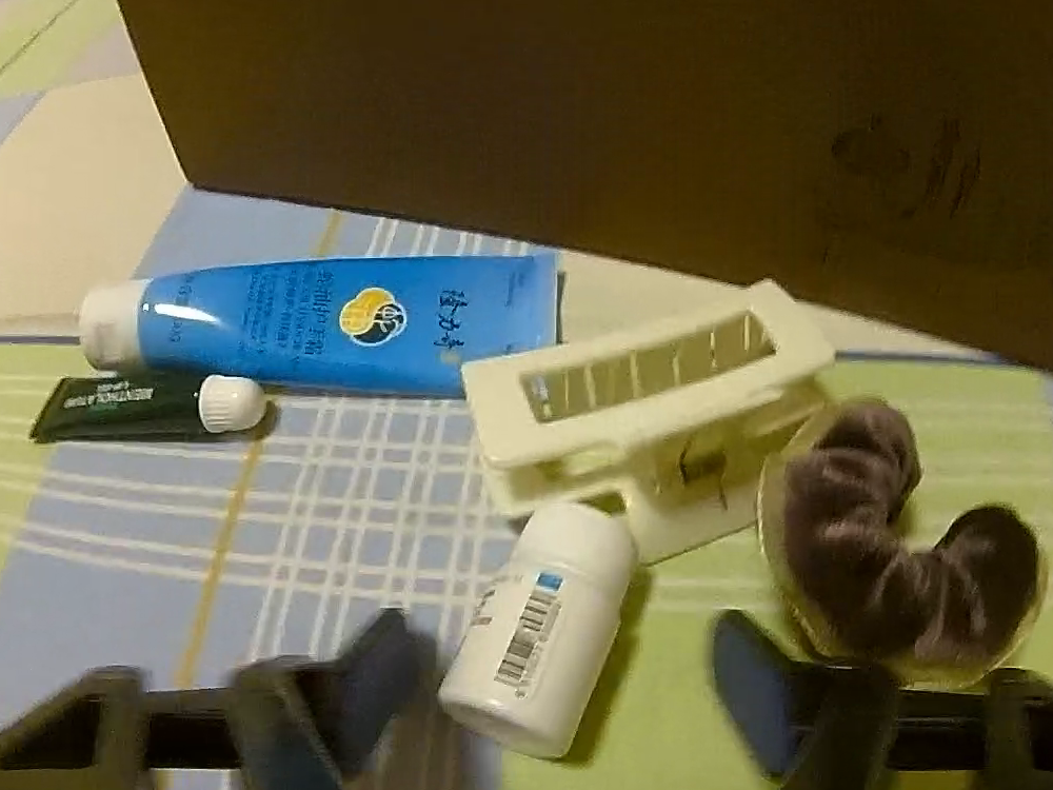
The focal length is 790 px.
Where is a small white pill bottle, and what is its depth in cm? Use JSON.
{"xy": [535, 648], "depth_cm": 14.1}
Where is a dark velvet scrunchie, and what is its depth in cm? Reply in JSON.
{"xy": [944, 610], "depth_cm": 13.4}
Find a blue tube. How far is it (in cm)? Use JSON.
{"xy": [364, 324], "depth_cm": 21.0}
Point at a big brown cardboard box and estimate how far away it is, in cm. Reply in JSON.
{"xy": [868, 48], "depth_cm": 14.7}
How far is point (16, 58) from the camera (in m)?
0.36
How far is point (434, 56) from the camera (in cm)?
18.6
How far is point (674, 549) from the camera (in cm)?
17.9
